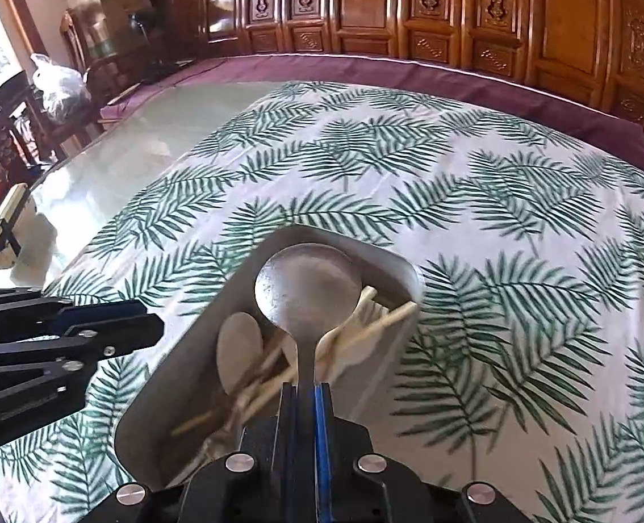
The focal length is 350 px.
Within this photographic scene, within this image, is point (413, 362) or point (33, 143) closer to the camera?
point (413, 362)

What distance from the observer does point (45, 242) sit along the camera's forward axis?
0.422 metres

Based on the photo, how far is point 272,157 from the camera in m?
0.444

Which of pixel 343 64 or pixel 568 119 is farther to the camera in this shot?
pixel 343 64

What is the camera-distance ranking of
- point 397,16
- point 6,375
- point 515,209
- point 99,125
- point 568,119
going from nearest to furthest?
point 6,375 < point 515,209 < point 568,119 < point 397,16 < point 99,125

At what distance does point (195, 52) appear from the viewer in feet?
4.885

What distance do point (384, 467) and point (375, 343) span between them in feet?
0.553

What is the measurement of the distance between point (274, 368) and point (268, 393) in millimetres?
20

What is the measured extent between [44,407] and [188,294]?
224mm

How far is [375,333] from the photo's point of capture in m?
0.230

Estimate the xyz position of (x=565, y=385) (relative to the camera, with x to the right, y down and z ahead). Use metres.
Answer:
(0.184, 0.084, 0.202)

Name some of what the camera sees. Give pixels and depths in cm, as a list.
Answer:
- round-bowled steel ladle [308, 294]: 13.9 cm

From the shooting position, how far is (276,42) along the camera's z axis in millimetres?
1276

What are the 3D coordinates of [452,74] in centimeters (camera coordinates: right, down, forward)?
(39.8, -58.0, 90.7)

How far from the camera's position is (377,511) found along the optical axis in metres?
0.062

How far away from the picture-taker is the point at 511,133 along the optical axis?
438mm

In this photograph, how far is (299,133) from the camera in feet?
1.568

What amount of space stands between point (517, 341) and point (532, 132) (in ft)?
1.215
